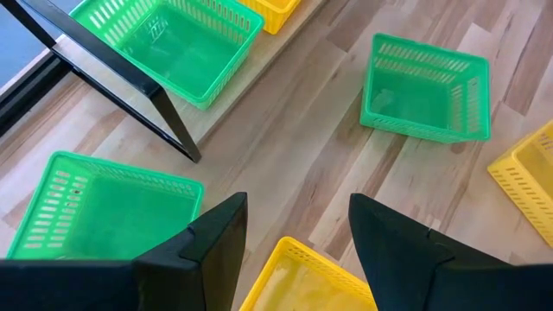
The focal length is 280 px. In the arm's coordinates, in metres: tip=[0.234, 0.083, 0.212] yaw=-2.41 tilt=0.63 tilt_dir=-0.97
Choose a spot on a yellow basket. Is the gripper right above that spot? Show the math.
Yellow basket: at (521, 169)
Where the gripper would land: (269, 227)
Offset right in the picture: about 0.287 m
Offset up in the picture: about 0.064 m
Picture right, in the arm's axes = (cos(yaw), sin(yaw)) = (cos(-2.41), sin(-2.41)) = (-0.744, -0.668)
Picture up, in the arm's axes = (-sin(yaw), cos(yaw)) = (0.668, -0.744)
Move = offset right * picture right + offset up * picture up = 0.287 * (-0.744, -0.668) + 0.064 * (0.668, -0.744) = (-0.171, -0.239) m
Target = tip + move = (0.234, 0.083) + (-0.171, -0.239) = (0.063, -0.156) m
Length of the move = sqrt((-0.171)^2 + (-0.239)^2) = 0.294 m
Lined up (within 0.02 m)? 0.294 >= 0.02, so no
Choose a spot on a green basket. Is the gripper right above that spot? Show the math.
Green basket: at (427, 86)
Where the gripper would land: (269, 227)
Offset right in the picture: about 0.223 m
Offset up in the picture: about 0.194 m
Picture right, in the arm's axes = (cos(yaw), sin(yaw)) = (cos(-2.41), sin(-2.41)) = (-0.744, -0.668)
Picture up, in the arm's axes = (-sin(yaw), cos(yaw)) = (0.668, -0.744)
Move = offset right * picture right + offset up * picture up = 0.223 * (-0.744, -0.668) + 0.194 * (0.668, -0.744) = (-0.036, -0.293) m
Target = tip + move = (0.234, 0.083) + (-0.036, -0.293) = (0.198, -0.210) m
Length of the move = sqrt((-0.036)^2 + (-0.293)^2) = 0.295 m
Lined up (within 0.02 m)? 0.295 >= 0.02, so no
